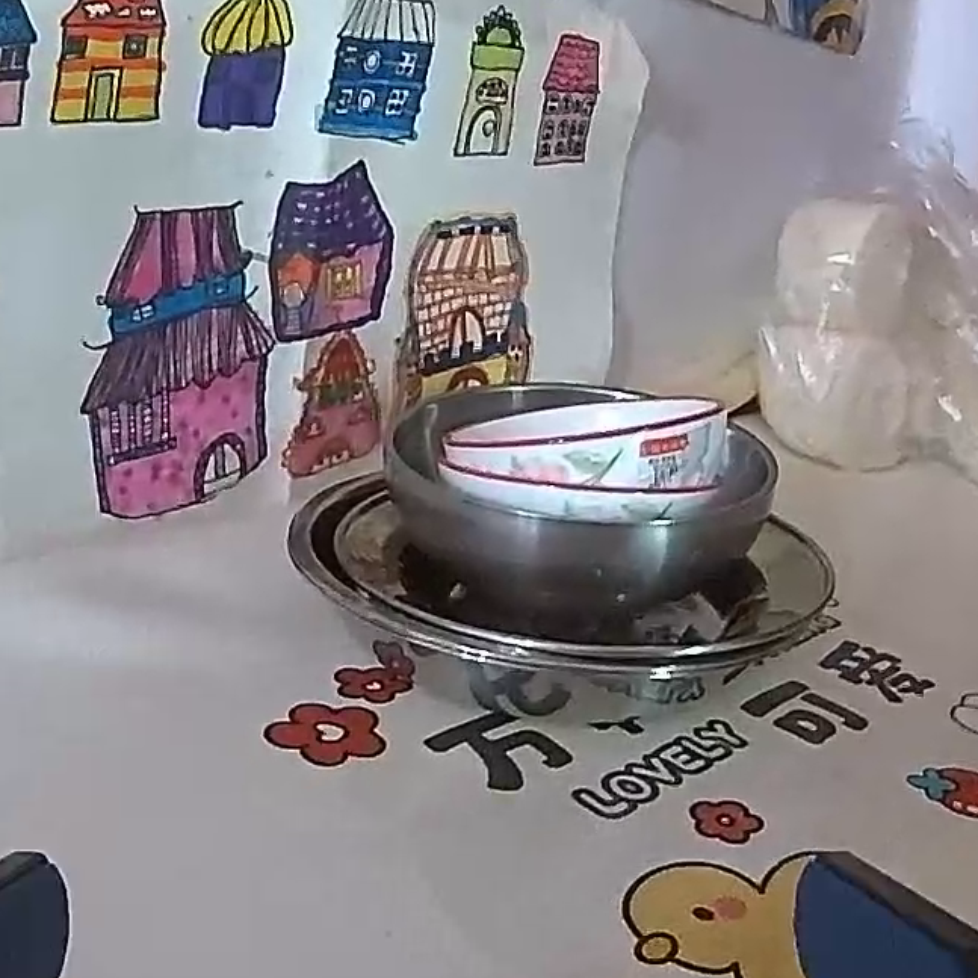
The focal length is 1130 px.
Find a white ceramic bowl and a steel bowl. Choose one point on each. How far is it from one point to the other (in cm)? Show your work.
White ceramic bowl: at (665, 440), depth: about 31.2 cm
Steel bowl: at (557, 576), depth: about 32.0 cm
Gap across the image: about 4.9 cm
Depth gap = 32.0 - 31.2 = 0.8 cm
Distance = sqrt(gap across the image^2 + depth gap^2) = sqrt(4.9^2 + 0.8^2) = 5.0 cm
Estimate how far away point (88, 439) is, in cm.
38.3
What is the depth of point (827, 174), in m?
0.672
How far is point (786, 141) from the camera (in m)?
0.623
